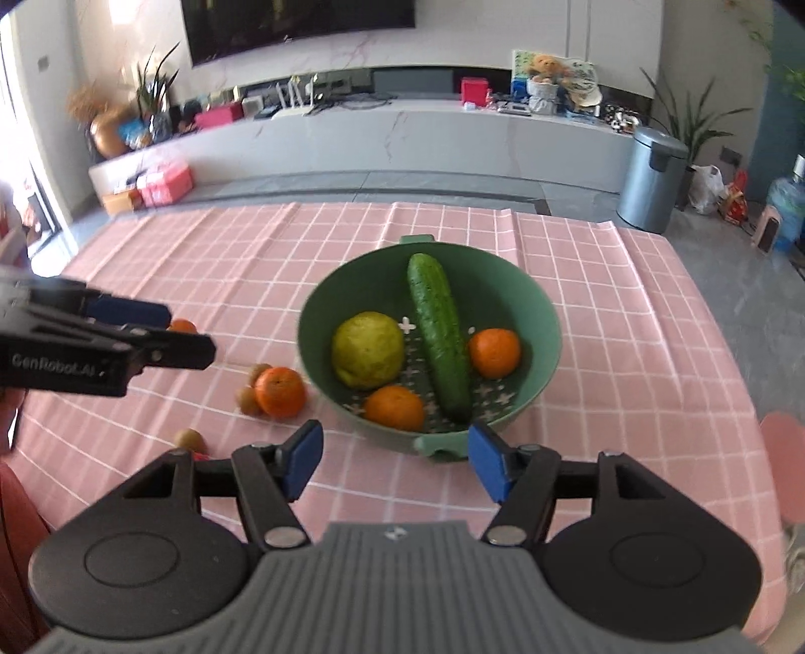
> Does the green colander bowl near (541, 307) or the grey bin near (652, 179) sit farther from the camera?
the grey bin
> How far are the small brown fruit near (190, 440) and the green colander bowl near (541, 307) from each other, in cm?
~31 centimeters
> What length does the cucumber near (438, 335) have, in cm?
~15 centimeters
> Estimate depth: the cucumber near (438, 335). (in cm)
~30 centimeters
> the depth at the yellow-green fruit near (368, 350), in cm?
~28 centimeters
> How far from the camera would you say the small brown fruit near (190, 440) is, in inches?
~11 inches
